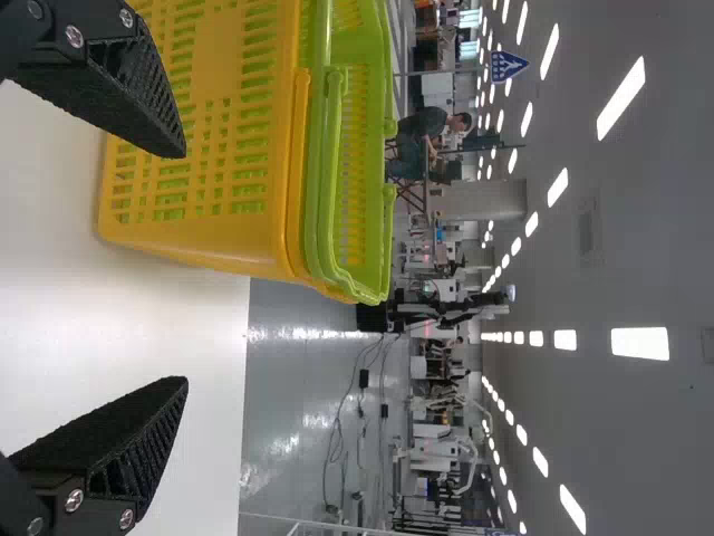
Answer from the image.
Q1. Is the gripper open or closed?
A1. Open

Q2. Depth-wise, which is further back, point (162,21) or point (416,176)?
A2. point (416,176)

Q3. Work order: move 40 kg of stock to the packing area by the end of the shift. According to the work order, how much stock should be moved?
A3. 40 kg

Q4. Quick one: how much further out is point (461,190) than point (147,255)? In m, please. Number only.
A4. 6.58

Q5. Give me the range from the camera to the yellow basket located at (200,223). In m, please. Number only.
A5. 0.32

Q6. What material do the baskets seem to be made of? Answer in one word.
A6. Plastic

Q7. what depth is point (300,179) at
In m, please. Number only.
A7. 0.29

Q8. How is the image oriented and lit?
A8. The view is turned sideways, and the room is brightly lit by rows of ceiling lights.

